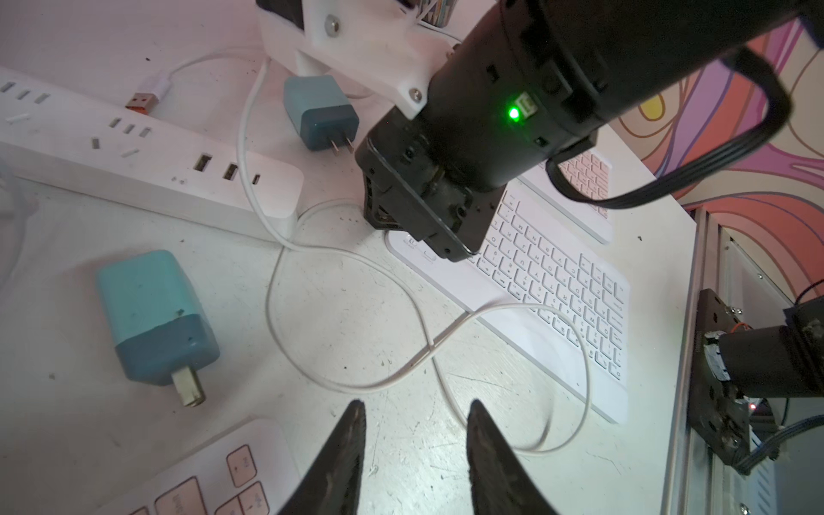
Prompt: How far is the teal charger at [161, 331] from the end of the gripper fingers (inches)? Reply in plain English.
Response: The distance from the fingertips to the teal charger at [161, 331] is 4.0in.

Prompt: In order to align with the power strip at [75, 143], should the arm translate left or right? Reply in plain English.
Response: Relative to my fingers, the power strip at [75, 143] is on my left.

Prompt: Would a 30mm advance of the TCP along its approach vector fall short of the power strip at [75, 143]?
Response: yep

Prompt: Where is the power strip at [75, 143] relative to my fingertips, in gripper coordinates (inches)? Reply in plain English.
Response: The fingertips will meet the power strip at [75, 143] after a gripper-frame move of 6.4in left, 2.8in up and 3.2in forward.

